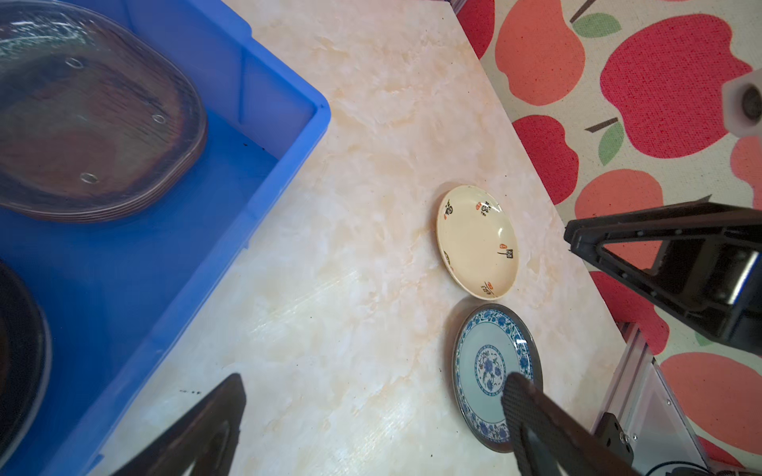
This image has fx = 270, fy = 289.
Prompt: If the gripper stays where it is, which is farther from its fingertips, the cream plate seen at column 474, row 229 or the plastic bin seen at column 120, row 280?
Response: The cream plate

Prompt: Camera-relative depth: does the blue-white patterned plate seen at column 496, row 349 move closer or farther to get to the plastic bin seen at column 120, row 280?
Response: Closer

Prompt: Say right or left: which way should the blue-white patterned plate seen at column 496, row 349 move to be centred horizontally in this photo?
Response: Left

Prompt: Direction in the image for moving the blue-white patterned plate seen at column 496, row 349 to the cream plate seen at column 474, row 229? Answer up or down.
Response: Up

